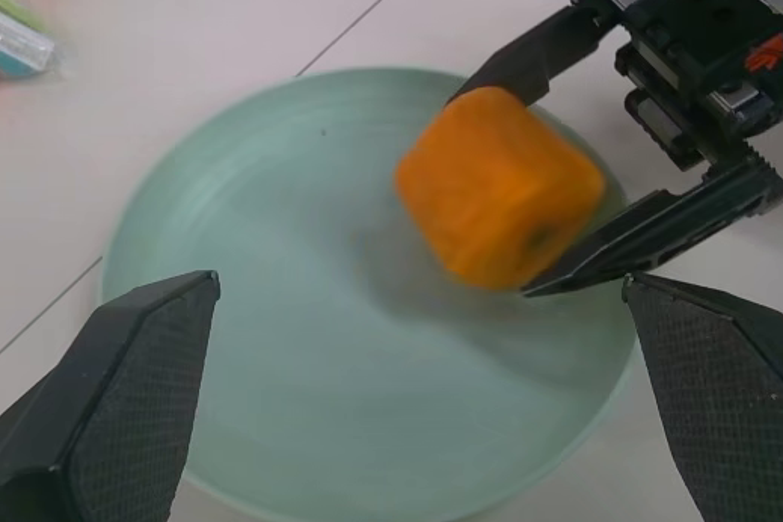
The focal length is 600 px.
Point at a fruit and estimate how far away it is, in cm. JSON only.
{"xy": [498, 192], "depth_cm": 16.8}
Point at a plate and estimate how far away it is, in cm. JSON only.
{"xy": [278, 380], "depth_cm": 19.7}
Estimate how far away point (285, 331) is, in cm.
20.8
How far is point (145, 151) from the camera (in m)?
0.27
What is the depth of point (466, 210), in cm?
17.5
